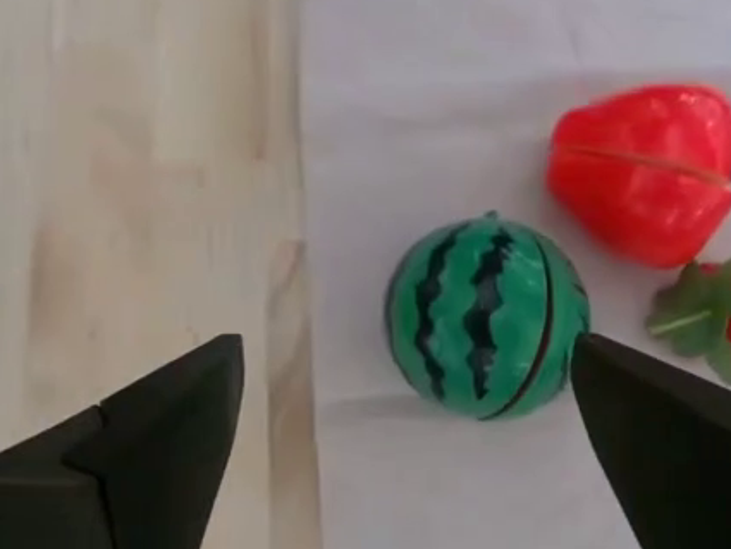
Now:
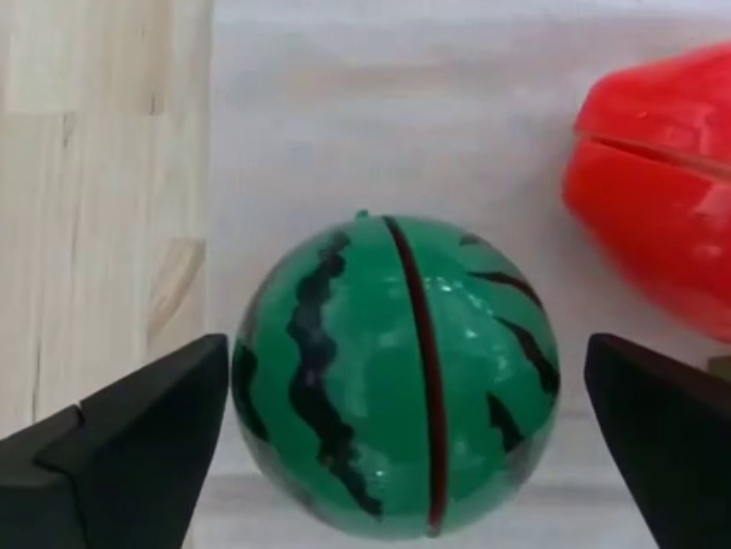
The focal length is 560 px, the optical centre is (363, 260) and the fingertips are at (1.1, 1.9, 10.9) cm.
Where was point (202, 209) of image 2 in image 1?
[302, 219]
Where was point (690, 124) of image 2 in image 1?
[621, 136]
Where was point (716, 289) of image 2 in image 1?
[646, 234]
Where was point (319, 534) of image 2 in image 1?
[418, 424]
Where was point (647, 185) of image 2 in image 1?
[599, 174]
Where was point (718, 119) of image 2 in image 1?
[636, 132]
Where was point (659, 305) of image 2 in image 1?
[615, 252]
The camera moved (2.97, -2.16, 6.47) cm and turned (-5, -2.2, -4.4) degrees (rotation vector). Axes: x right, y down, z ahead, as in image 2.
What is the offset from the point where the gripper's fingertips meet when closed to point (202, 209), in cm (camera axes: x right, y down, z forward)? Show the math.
In image 1: (302, 219)
Lens distortion: small
Corrected for the turn = (302, 219) rotated by (5, 2.2, 4.4) degrees = (328, 166)
Parallax in x = 328 − 202 = 126 px
Pixels from centre = 328 − 363 = -35 px
Depth = (focal length × move right − pixels from centre × move ahead) / parallax = (560 × 2.97 − (-35) × 6.47) / 126 = (1663.2 − (-226.45)) / 126 = 1889.65 / 126 = 15.0 cm
Right of the camera = (x − centre x) × depth / focal length = (202 − 363) × 15.0 / 560 = -4.3 cm
Down from the camera = (y − centre y) × depth / focal length = (209 − 260) × 15.0 / 560 = -1.4 cm
Offset = (right, down, depth) − fingertips = (-4.3, -1.4, 15.0) − (1.1, 1.9, 10.9) = (-5.4, -3.3, 4.1) cm
Would the fingertips close on that exact spot? no
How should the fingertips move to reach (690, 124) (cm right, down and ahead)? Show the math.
In image 1: (621, 136)
Lens distortion: small, but there's too little parallax to triangulate reliably
Depth by eye ≈ 10.2 cm
Right of the camera = (x − centre x) × depth / focal length = (690 − 363) × 10.2 / 560 = 6.0 cm
Down from the camera = (y − centre y) × depth / focal length = (124 − 260) × 10.2 / 560 = -2.5 cm
Offset = (right, down, depth) − fingertips = (6.0, -2.5, 10.2) − (1.1, 1.9, 10.9) = (4.9, -4.4, -0.7) cm
Would the fingertips close on that exact spot? no
